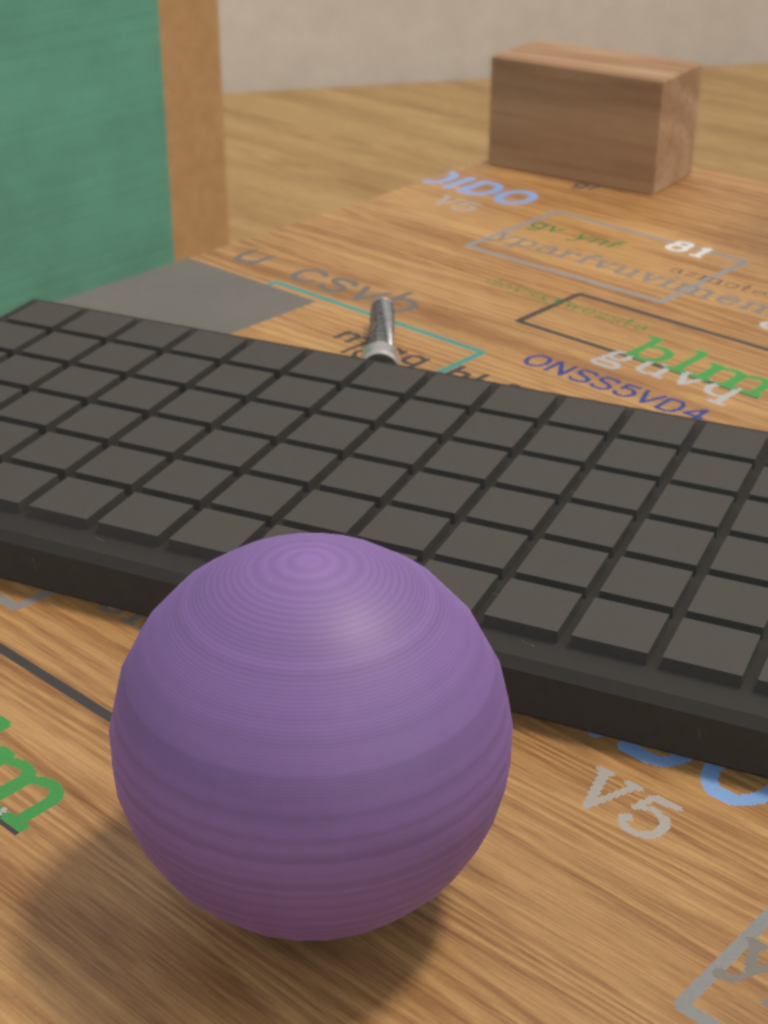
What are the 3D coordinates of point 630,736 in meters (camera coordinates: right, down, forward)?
(0.049, 0.045, 0.313)

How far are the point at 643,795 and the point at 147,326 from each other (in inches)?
9.09

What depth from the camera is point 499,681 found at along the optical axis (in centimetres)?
25.4

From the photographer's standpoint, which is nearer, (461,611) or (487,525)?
(461,611)

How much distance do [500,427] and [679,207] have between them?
254 mm

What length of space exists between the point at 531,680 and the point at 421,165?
286.2 cm

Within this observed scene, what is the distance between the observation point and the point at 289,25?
355.8cm

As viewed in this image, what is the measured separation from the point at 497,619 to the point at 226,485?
0.088 meters

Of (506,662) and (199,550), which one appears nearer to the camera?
(506,662)

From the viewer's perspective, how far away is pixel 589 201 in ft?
2.065

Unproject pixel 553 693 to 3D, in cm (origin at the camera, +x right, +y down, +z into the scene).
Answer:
(3.4, 3.6, 31.6)

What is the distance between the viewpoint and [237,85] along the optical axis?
359.3 cm

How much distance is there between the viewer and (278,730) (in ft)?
0.754

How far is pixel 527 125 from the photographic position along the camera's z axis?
2.150 ft

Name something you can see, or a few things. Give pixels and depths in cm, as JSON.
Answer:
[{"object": "ball", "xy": [310, 736], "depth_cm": 23.0}, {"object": "keyboard", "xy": [425, 470], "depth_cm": 38.6}]

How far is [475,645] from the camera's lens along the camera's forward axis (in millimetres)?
250

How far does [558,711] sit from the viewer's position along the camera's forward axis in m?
0.317

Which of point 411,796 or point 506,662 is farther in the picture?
point 506,662
